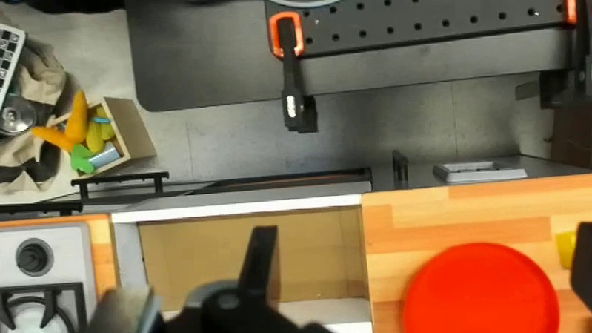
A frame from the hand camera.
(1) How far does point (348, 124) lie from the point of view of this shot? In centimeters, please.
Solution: About 128.5 cm
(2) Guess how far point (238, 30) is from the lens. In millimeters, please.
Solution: About 549 mm
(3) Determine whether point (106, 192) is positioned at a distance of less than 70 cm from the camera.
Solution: No
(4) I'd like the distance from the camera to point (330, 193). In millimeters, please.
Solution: About 761 mm
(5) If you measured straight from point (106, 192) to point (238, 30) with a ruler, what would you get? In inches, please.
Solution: About 31.9 in
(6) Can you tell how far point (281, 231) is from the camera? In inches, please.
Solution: About 29.9 in
